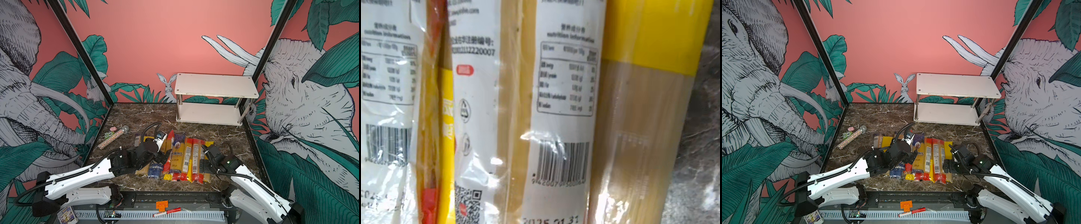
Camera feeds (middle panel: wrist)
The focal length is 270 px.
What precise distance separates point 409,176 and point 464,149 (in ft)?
0.16

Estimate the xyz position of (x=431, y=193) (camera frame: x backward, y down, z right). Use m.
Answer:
(-0.180, 0.048, -0.064)

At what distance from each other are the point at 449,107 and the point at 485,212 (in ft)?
0.22

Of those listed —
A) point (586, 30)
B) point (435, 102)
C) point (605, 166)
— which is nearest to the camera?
point (586, 30)

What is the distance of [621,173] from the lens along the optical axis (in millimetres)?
148

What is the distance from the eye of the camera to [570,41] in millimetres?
128

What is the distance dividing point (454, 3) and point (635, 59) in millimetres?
92

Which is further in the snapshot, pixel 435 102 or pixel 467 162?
pixel 435 102

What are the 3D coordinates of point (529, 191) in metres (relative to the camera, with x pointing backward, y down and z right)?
(-0.134, 0.037, -0.004)

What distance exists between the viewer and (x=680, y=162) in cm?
16.0

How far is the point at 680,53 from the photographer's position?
0.14m

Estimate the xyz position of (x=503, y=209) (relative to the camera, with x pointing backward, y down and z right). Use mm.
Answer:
(-136, 45, -17)

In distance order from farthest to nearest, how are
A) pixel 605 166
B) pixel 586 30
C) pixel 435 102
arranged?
1. pixel 435 102
2. pixel 605 166
3. pixel 586 30

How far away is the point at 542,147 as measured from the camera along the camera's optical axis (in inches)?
5.22

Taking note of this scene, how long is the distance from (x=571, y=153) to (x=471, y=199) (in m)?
0.05

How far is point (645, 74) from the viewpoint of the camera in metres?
0.14

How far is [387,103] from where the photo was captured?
0.16m

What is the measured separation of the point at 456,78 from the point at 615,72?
0.264ft

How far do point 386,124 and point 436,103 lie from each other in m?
0.03

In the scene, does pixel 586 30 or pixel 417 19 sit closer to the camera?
pixel 586 30

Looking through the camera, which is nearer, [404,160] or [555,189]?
[555,189]

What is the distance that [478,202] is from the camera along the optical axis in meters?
0.14

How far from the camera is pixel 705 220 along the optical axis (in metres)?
0.16
